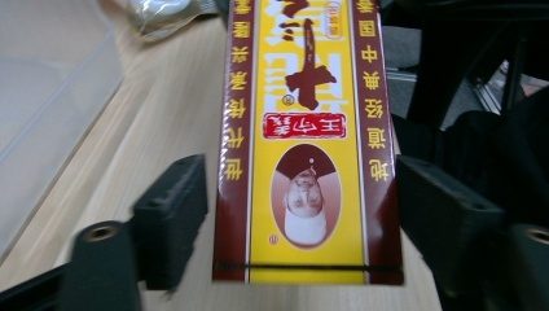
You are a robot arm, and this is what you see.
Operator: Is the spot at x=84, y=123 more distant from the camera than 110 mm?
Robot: yes
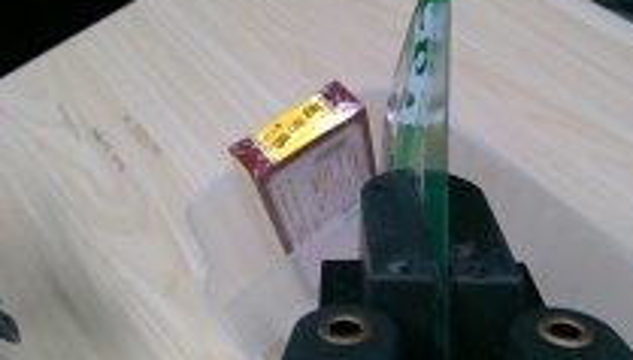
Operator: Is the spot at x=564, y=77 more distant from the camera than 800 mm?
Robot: no
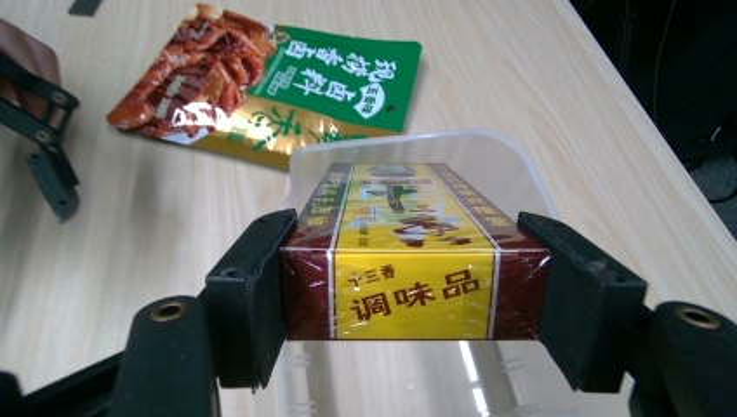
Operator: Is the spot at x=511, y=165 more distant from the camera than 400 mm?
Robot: no
